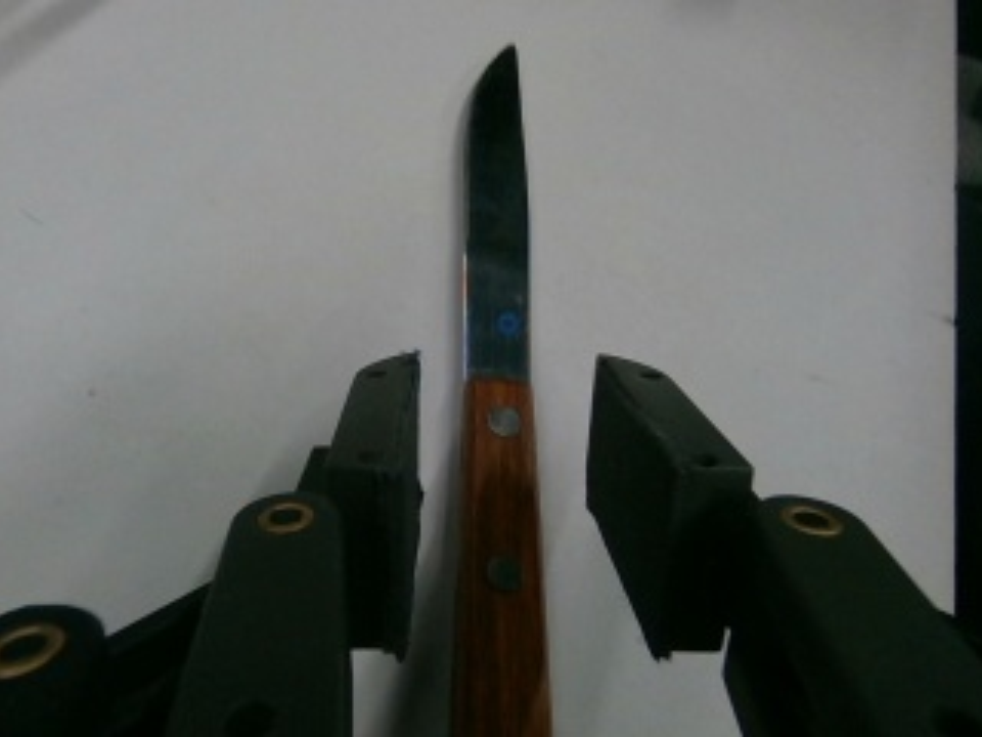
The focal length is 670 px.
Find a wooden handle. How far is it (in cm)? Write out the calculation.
Location: (498, 652)
Edges: (461, 558), (538, 558)
Size in the image = 538 − 461 = 77 px
Actual size ≈ 1.1 cm
Distance = focal length × actual size ÷ size in the image = 670 × 1.1 ÷ 77 = 9.6 cm
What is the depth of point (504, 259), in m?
0.148
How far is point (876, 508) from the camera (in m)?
0.135
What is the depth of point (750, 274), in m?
0.163
